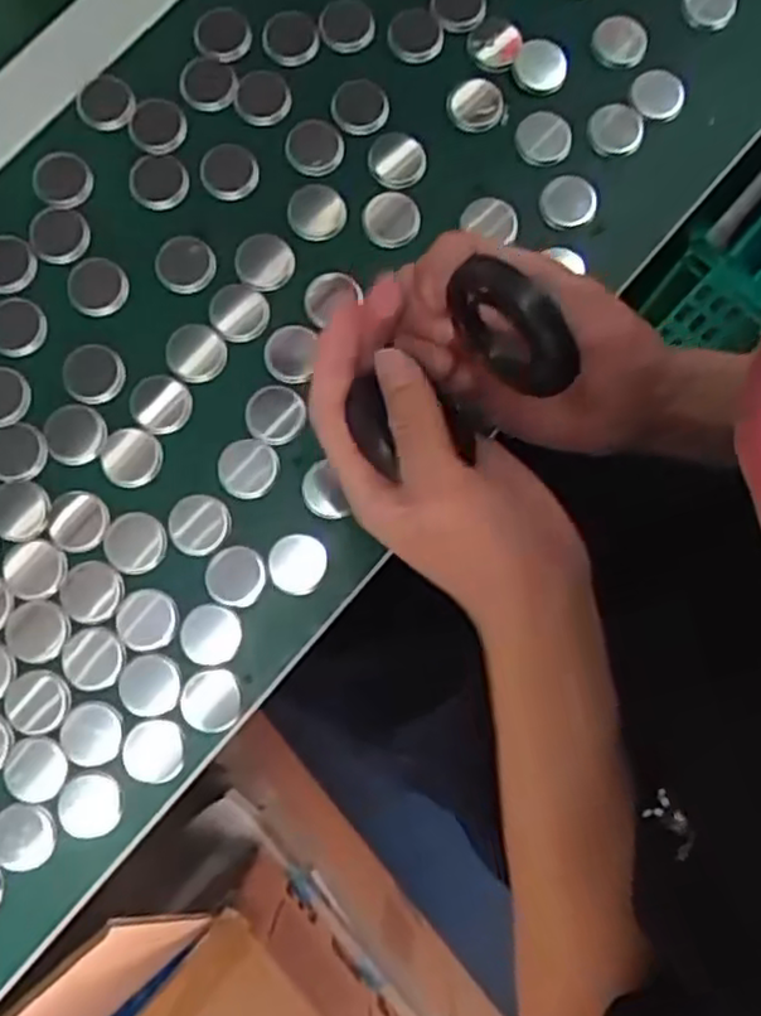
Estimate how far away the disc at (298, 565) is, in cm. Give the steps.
Opposite edges: (297, 534), (297, 596)
Real span ≈ 3.2 cm
Span in the image = 596 − 534 = 62 px
Focal length ≈ 810 px
Depth = focal length × real span / span in the image = 810 × 3.2 / 62 = 41.8 cm
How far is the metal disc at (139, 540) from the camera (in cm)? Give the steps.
Opposite edges: (102, 544), (167, 544)
Real span ≈ 3.3 cm
Span in the image = 167 − 102 = 65 px
Depth = focal length × real span / span in the image = 810 × 3.3 / 65 = 41.1 cm
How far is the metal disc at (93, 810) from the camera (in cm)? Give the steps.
Opposite edges: (89, 773), (89, 839)
Real span ≈ 3.2 cm
Span in the image = 839 − 773 = 66 px
Depth = focal length × real span / span in the image = 810 × 3.2 / 66 = 39.3 cm
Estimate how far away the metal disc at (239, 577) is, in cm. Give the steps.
Opposite edges: (235, 545), (235, 608)
Real span ≈ 3.2 cm
Span in the image = 608 − 545 = 63 px
Depth = focal length × real span / span in the image = 810 × 3.2 / 63 = 41.1 cm
